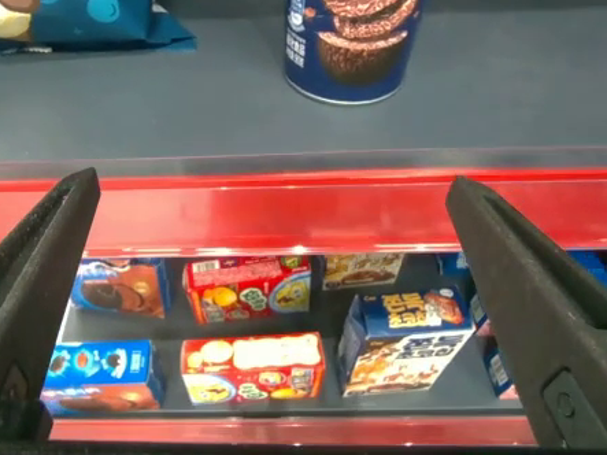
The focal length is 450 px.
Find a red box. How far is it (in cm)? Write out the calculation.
Pixel: (266, 366)
Endpoints: (182, 373), (323, 364)
Size in pixels = √((323 − 182)² + (373 − 364)²) = 141 px
Real size ≈ 14.7 cm
Depth = focal length × real size ÷ size in pixels = 450 × 14.7 ÷ 141 = 46.9 cm
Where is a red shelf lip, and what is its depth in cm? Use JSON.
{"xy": [333, 210], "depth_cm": 21.0}
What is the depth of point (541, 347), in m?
0.085
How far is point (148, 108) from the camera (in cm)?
23.4
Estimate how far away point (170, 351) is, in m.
0.555
